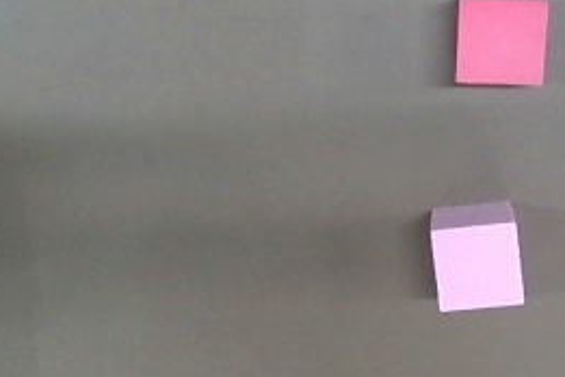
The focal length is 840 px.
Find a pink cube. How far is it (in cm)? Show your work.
Location: (477, 258)
Edges: (471, 207), (482, 306)
Size in the image = sqrt((482 - 471)^2 + (306 - 207)^2) = 100 px
True size: about 7.2 cm
Distance from the camera = focal length * true size / size in the image = 840 * 7.2 / 100 = 60.5 cm
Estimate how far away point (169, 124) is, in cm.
65.2
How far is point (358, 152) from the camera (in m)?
0.645
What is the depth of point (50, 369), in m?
0.685
